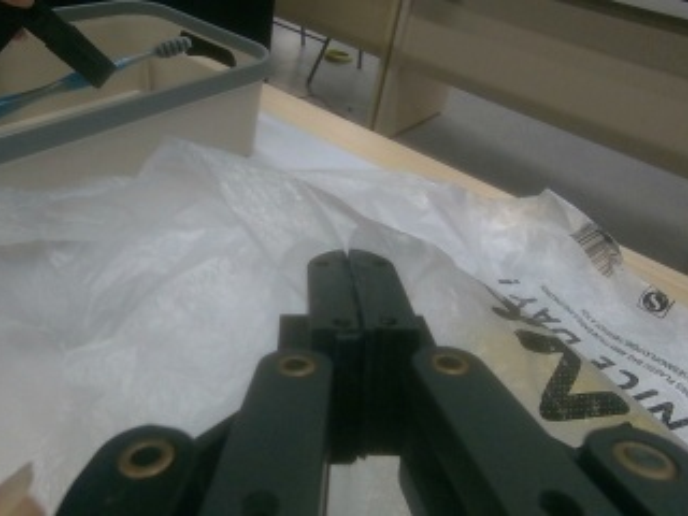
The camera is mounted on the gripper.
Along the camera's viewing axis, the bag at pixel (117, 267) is 0.282 m out.
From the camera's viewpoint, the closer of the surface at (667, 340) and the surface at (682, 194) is the surface at (667, 340).
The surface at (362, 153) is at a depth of 0.480 m.
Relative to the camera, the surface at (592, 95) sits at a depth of 1.395 m.
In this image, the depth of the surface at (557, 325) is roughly 0.288 m.
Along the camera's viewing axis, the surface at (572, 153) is 2.231 m out.
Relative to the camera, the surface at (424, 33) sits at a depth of 1.544 m.
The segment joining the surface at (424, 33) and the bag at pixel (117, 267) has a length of 1.516 m.
